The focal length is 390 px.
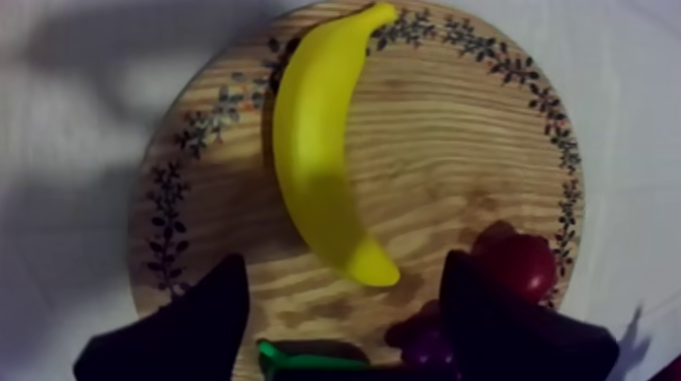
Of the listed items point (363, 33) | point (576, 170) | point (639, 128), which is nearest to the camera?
point (363, 33)

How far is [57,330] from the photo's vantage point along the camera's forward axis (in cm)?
19.3

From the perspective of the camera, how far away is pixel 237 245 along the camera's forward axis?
0.698 feet

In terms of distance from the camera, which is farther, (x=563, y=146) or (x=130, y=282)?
(x=563, y=146)

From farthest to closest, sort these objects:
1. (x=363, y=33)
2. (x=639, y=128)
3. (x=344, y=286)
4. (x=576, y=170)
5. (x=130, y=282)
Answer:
(x=639, y=128), (x=576, y=170), (x=344, y=286), (x=130, y=282), (x=363, y=33)

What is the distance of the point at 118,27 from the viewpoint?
0.17 metres

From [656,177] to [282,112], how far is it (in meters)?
0.41

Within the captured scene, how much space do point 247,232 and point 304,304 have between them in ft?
0.20

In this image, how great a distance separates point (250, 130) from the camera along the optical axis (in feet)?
0.65

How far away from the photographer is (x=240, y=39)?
188 mm

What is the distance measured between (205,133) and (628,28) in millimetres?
390

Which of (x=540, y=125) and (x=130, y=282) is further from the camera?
(x=540, y=125)

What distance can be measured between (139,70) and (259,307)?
154 millimetres

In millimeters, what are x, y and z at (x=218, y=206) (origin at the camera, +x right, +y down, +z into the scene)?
(-65, 7, 202)

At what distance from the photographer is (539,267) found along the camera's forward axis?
227 mm

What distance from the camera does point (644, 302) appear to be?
37.0cm

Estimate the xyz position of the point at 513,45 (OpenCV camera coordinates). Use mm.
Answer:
(115, -99, 229)

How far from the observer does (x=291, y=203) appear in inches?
7.38

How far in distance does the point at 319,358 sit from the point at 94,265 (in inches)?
5.90

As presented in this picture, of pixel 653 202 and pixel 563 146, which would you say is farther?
pixel 653 202

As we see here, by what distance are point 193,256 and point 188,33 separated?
122mm

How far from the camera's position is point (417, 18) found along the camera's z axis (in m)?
0.21

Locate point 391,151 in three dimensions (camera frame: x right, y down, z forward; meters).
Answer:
(0.030, -0.025, 0.229)
